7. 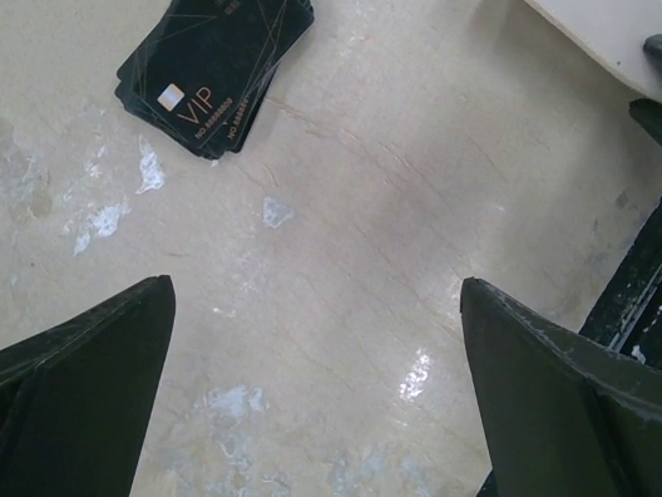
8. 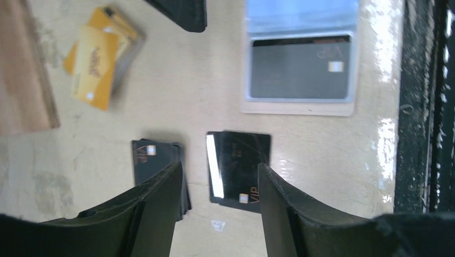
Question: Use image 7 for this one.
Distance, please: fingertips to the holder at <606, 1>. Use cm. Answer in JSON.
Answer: {"answer_cm": 22}

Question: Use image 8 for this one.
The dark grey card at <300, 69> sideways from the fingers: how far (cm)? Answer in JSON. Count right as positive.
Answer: {"right_cm": 7}

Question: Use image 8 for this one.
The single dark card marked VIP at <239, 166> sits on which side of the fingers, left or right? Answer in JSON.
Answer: {"answer": "right"}

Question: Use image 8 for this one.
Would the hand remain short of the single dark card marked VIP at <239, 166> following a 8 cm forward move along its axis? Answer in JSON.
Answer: {"answer": false}

